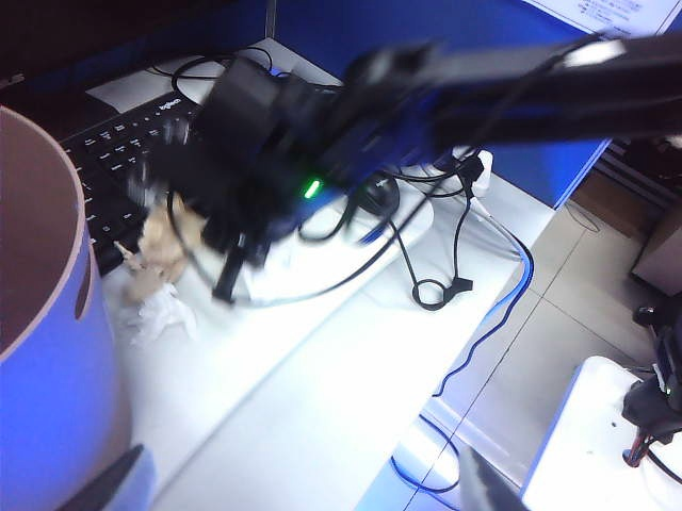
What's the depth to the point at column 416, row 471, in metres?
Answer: 1.287 metres
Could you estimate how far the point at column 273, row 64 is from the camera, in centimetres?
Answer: 86.3 centimetres
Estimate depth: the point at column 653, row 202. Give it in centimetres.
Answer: 219.5 centimetres
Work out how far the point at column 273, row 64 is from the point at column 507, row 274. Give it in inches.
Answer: 21.5 inches
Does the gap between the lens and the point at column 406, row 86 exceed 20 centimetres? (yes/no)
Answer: yes
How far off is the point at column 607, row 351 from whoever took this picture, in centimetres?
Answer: 168.6 centimetres
